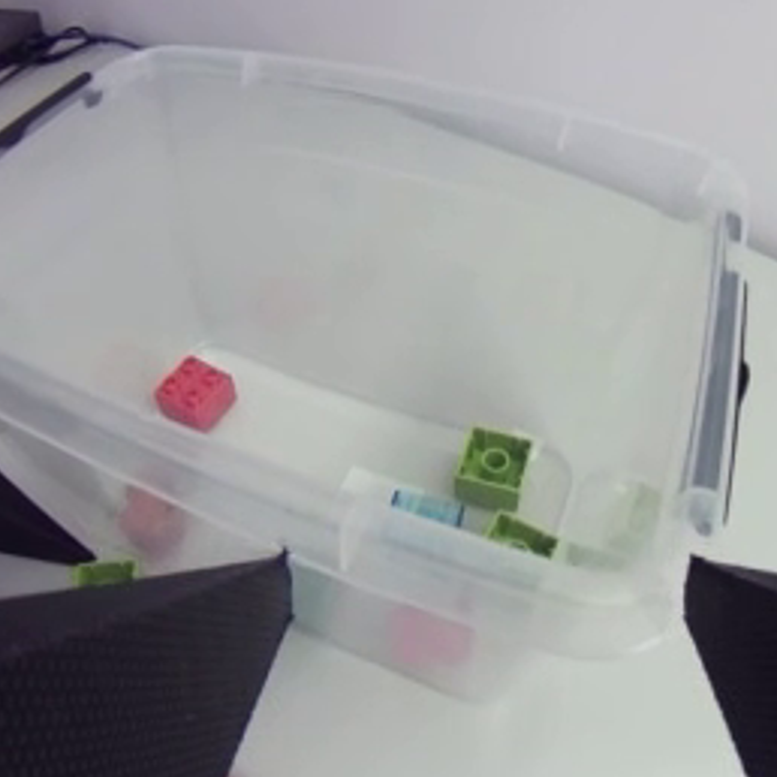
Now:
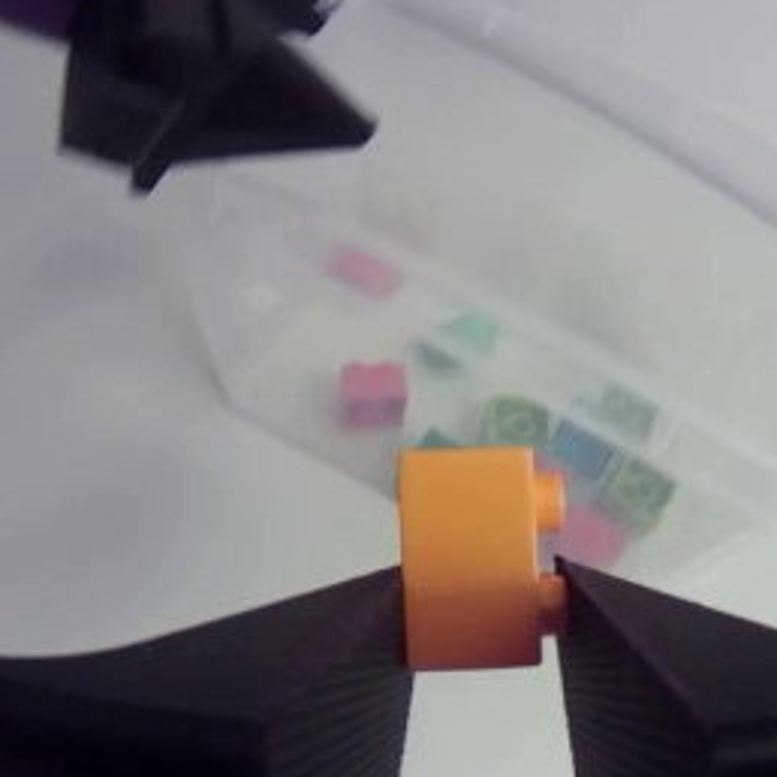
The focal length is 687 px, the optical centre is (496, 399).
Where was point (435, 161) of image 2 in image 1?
[240, 234]
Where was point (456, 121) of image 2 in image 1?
[246, 188]
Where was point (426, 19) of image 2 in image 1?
[190, 89]
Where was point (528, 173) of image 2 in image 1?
[328, 226]
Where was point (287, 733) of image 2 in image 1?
on the gripper
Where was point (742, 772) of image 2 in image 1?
on the gripper
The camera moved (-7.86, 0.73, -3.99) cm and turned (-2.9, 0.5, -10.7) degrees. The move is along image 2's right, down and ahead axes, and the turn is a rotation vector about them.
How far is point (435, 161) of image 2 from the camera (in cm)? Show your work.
Match in image 1: (240, 234)
Lens distortion: too large to triangulate
Estimated depth ~ 35.4 cm
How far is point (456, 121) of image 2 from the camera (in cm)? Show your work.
Match in image 1: (246, 188)
Lens distortion: too large to triangulate
Estimated depth ~ 33.3 cm
